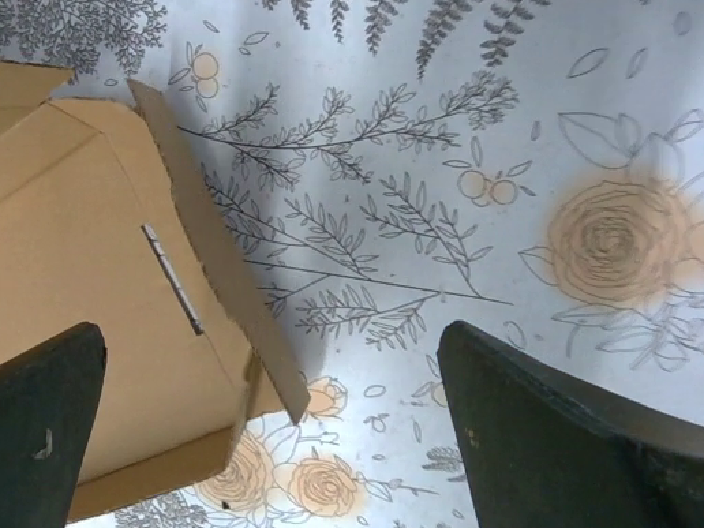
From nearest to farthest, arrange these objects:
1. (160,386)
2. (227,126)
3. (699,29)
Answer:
(699,29)
(227,126)
(160,386)

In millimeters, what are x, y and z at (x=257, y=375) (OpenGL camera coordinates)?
(-38, -45, -233)

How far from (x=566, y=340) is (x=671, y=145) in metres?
0.069

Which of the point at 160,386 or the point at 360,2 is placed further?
the point at 160,386

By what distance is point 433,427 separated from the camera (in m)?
0.227

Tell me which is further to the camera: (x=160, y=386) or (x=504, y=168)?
(x=160, y=386)

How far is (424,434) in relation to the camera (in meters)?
0.228

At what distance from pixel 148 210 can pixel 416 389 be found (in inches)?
4.95

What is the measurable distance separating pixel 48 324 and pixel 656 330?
0.239m

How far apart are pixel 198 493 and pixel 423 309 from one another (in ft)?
0.428

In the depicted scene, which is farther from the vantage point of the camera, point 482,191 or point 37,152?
point 37,152

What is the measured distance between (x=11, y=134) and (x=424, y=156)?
0.162 meters

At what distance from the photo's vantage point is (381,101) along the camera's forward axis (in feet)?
0.674

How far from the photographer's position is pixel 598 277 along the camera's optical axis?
0.205 m

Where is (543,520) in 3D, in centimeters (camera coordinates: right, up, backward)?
(3.0, -4.0, -9.7)

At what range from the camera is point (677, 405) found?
0.209 metres

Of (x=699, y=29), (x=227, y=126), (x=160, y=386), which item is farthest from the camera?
(x=160, y=386)

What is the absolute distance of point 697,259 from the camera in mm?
199

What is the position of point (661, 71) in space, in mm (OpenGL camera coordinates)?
(92, 58, -190)

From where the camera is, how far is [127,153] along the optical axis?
8.86 inches

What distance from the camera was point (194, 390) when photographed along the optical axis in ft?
0.795

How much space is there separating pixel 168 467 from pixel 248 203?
112 millimetres

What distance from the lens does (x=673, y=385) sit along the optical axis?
0.208 metres
